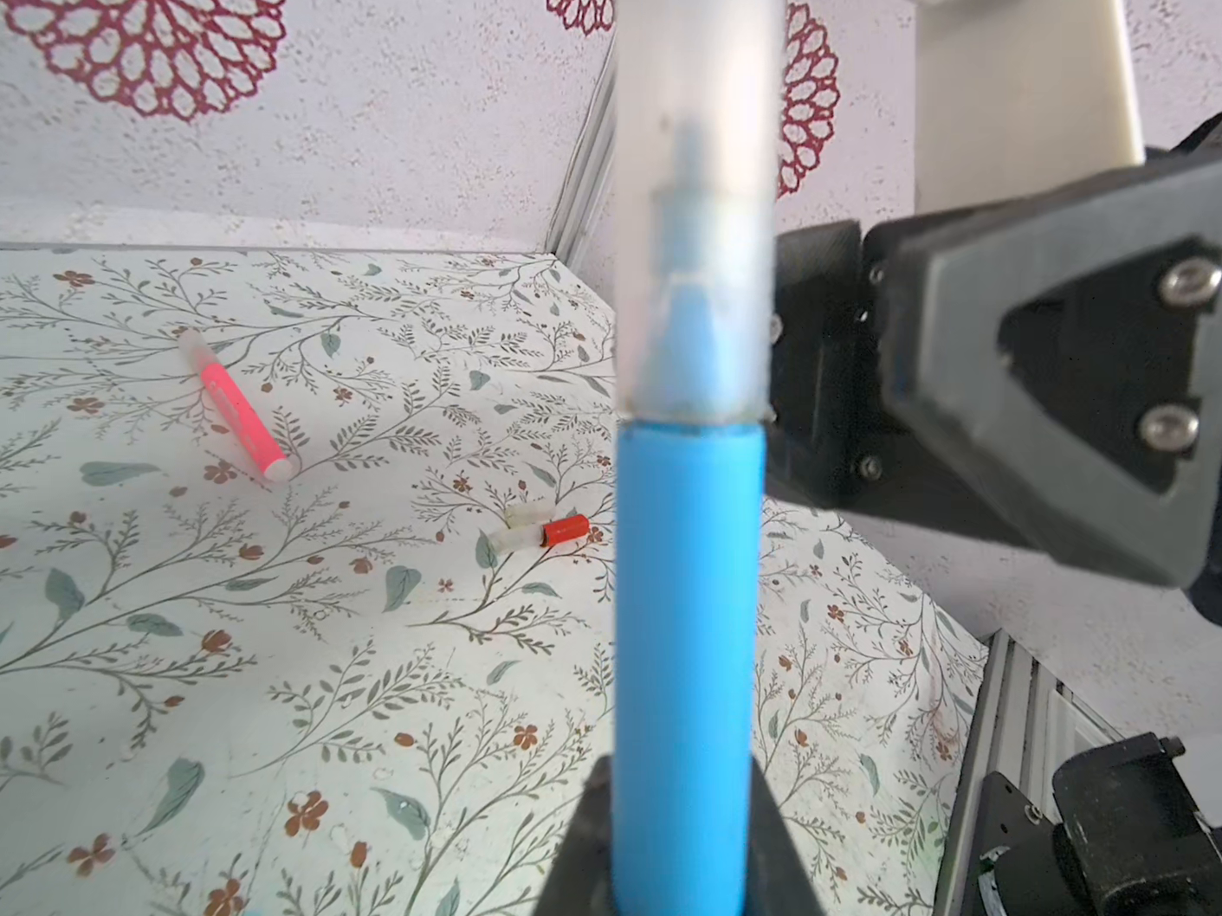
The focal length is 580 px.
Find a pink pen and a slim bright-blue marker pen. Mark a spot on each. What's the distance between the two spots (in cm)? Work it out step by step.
Pink pen: pixel (241, 417), depth ~ 37.3 cm
Slim bright-blue marker pen: pixel (697, 85), depth ~ 5.1 cm
Difference across the image ~ 28.2 cm
Depth difference = 37.3 - 5.1 = 32.2 cm
Total distance = sqrt(difference across the image**2 + depth difference**2) = sqrt(28.2**2 + 32.2**2) = 42.8 cm
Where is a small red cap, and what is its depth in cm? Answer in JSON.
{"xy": [565, 529], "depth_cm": 43.5}
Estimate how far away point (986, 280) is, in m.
0.07
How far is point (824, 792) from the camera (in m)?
0.39
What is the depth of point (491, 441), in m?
0.48
